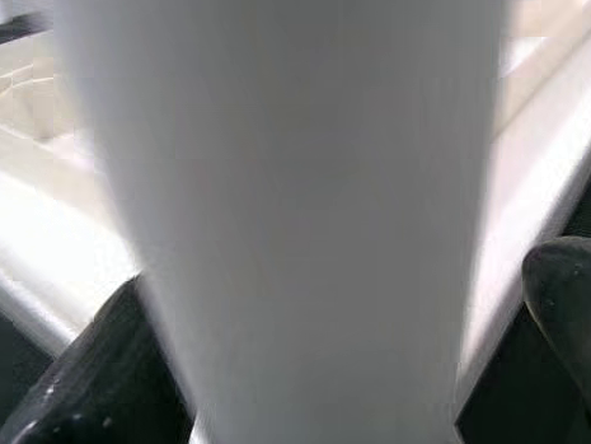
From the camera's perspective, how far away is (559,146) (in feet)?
0.69

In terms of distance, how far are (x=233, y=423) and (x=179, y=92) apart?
42 mm

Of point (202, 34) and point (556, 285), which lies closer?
point (202, 34)

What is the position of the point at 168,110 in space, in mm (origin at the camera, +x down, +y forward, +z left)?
(-11, 51, 12)

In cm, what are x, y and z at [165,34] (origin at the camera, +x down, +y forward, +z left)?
(-1.7, 4.7, 1.1)

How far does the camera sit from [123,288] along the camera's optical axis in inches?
2.91

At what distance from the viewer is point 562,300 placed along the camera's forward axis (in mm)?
81

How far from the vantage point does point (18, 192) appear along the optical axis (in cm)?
22.7

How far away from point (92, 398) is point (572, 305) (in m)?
0.07

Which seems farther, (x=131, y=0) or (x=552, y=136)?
(x=552, y=136)

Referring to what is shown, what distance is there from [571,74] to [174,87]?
0.28 m

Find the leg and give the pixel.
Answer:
(301, 169)

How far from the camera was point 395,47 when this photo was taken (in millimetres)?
44

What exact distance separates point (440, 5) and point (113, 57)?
31mm

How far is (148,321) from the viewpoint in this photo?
68 millimetres

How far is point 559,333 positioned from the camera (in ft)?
0.27

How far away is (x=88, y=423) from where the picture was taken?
0.06 m
